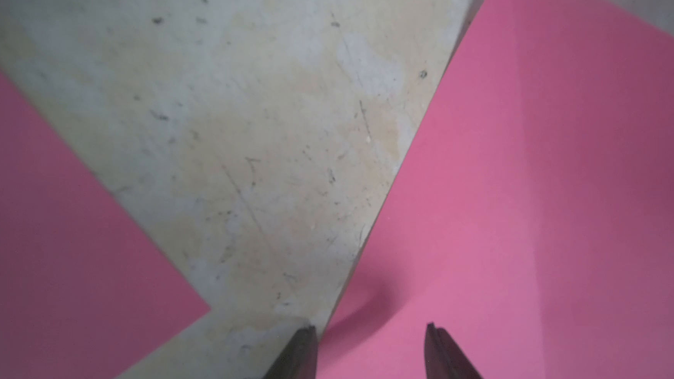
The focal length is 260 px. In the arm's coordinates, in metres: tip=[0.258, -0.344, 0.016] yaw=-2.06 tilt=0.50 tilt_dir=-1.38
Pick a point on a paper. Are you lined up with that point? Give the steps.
Paper: pixel (545, 241)
Going straight down, the gripper lands at: (356, 323)
Gap right in the image ≈ 0.097 m
Gap up in the image ≈ 0.019 m
Image right, in the arm's axes = (cos(yaw), sin(yaw)) = (cos(-2.06), sin(-2.06)) = (-0.470, -0.883)
Image up, in the arm's axes = (-sin(yaw), cos(yaw)) = (0.883, -0.470)
Move = gap right × image right + gap up × image up = 0.097 × (-0.470, -0.883) + 0.019 × (0.883, -0.470) = (-0.029, -0.095) m
Target = tip + move = (0.258, -0.344) + (-0.029, -0.095) = (0.229, -0.439) m
Length of the move = √((-0.029)² + (-0.095)²) = 0.099 m
Lined up (within 0.02 m)? 0.099 ≥ 0.02, so no
